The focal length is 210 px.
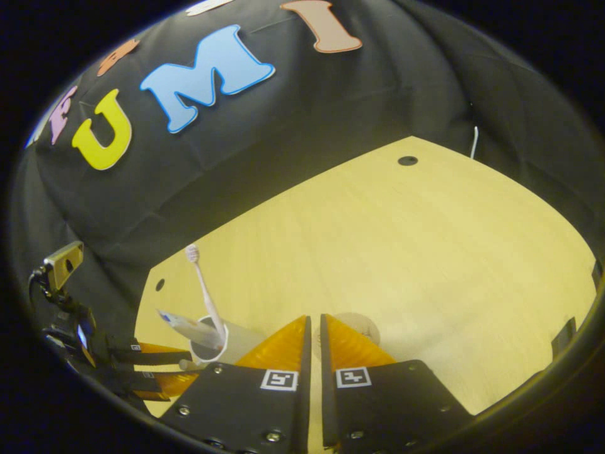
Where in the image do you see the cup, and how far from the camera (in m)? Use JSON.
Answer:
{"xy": [236, 343], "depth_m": 0.178}

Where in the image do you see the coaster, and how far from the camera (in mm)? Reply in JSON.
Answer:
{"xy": [363, 326], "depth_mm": 221}

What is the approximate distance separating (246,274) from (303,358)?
307mm

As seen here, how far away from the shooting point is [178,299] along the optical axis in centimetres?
39.9

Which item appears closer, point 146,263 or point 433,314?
point 433,314

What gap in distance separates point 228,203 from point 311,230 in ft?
1.015

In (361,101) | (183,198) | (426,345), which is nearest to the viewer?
(426,345)

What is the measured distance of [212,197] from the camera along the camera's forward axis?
1.816 feet

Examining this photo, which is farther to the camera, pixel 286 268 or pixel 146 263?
pixel 146 263

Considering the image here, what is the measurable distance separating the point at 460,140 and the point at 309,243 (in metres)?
0.612

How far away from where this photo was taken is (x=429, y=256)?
0.834 feet

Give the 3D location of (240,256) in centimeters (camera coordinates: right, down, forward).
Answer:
(-13.1, 6.9, 42.0)

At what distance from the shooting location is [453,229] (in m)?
0.266

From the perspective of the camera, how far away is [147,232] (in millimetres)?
599

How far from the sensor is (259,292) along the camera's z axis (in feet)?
1.069

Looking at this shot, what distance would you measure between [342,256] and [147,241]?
28.33 inches

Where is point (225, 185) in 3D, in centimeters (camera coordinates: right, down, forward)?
(-20.9, -13.5, 53.6)

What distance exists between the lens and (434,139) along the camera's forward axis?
47.7 centimetres

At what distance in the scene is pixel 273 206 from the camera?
1.727 ft
